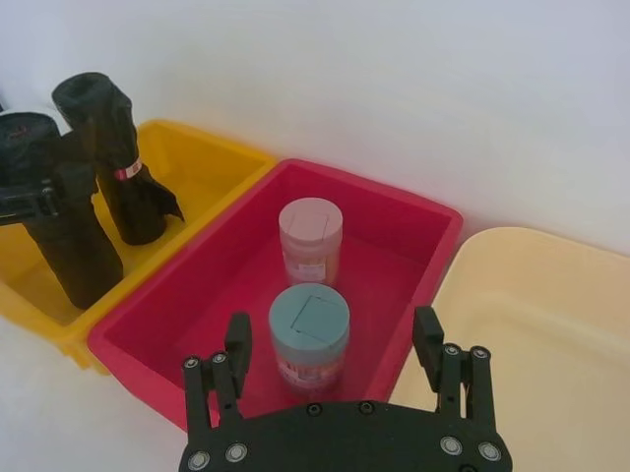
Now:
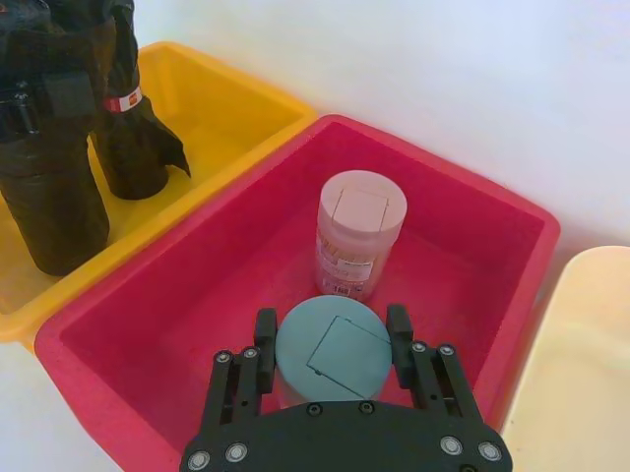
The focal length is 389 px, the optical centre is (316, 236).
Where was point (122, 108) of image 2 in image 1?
[128, 176]
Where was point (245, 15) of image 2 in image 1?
[213, 93]
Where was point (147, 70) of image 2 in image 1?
[142, 143]
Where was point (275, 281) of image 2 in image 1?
[257, 291]
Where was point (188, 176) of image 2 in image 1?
[182, 220]
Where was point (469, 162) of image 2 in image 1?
[392, 181]
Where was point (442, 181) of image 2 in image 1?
[374, 198]
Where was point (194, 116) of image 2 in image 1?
[182, 173]
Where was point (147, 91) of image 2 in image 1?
[144, 160]
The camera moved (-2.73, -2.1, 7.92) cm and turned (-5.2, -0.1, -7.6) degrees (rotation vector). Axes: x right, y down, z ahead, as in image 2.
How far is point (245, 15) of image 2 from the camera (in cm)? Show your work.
In image 1: (213, 93)
Lens distortion: small
Corrected for the turn = (213, 93) rotated by (5.2, 0.1, 7.6) degrees = (233, 39)
Disparity in y = 39 - 15 = 24 px
Pixels from centre = 39 - 236 = -197 px
Depth = (focal length * move down - pixels from centre * move ahead) / disparity = (389 * (-2.1) - (-197) * 7.92) / 24 = (-816.9 - (-1560.24)) / 24 = 743.34 / 24 = 31.0 cm
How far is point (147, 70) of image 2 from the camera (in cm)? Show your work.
In image 1: (142, 143)
Lens distortion: small
Corrected for the turn = (142, 143) rotated by (5.2, 0.1, 7.6) degrees = (154, 82)
Disparity in y = 82 - 70 = 12 px
Pixels from centre = 82 - 236 = -154 px
Depth = (focal length * move down - pixels from centre * move ahead) / disparity = (389 * (-2.1) - (-154) * 7.92) / 12 = (-816.9 - (-1219.68)) / 12 = 402.78 / 12 = 33.6 cm
